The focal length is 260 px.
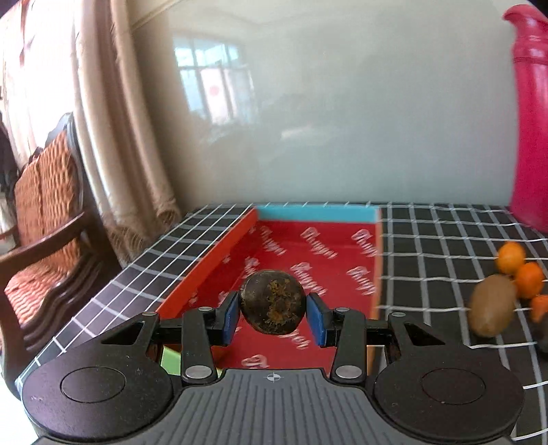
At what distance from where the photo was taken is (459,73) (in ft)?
0.918

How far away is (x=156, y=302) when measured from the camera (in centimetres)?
29.4

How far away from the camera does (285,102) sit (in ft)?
1.425

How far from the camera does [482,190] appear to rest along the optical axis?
354mm

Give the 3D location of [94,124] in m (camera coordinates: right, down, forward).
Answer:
(-0.415, -0.260, 0.443)

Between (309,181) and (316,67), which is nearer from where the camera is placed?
(316,67)

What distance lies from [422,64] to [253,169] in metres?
0.396

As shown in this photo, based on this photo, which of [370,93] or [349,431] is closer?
[349,431]

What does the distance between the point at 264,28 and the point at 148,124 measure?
34.0 cm

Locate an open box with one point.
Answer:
[315, 213]

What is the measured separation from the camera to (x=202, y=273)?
0.250 m

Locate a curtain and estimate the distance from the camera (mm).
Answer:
[113, 136], 487 mm

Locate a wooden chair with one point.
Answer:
(41, 219)

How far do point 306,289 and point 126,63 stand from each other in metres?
0.614

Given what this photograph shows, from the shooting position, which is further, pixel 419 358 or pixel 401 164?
pixel 401 164

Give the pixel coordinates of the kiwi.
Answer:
[493, 309]

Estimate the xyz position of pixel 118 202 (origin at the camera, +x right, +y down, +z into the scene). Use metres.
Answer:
(-0.372, -0.082, 0.532)

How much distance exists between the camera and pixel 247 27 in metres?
0.378

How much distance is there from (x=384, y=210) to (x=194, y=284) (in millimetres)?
324

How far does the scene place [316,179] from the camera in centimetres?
48.4

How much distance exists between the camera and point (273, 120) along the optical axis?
0.461 metres

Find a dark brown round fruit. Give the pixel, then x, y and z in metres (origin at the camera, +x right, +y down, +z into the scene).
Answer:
(273, 297), at (0.000, 0.033, 0.134)
